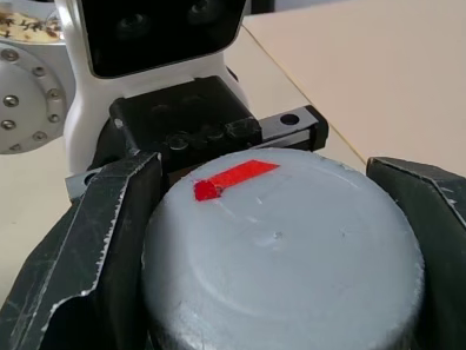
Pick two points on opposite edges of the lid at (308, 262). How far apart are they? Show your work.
Actual size: about 4.5 cm
Endpoints: (143, 257), (423, 267)
Size in pixels = sqrt((423 - 143)^2 + (267 - 257)^2) = 280 px
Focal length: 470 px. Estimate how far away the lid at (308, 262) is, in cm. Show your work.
Depth = focal length * actual size / size in pixels = 470 * 4.5 / 280 = 7.6 cm
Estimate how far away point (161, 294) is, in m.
0.071
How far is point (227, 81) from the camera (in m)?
0.151
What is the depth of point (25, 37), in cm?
18.0
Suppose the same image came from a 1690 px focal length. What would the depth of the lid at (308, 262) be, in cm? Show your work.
Depth = focal length * actual size / size in pixels = 1690 * 4.5 / 280 = 27.2 cm
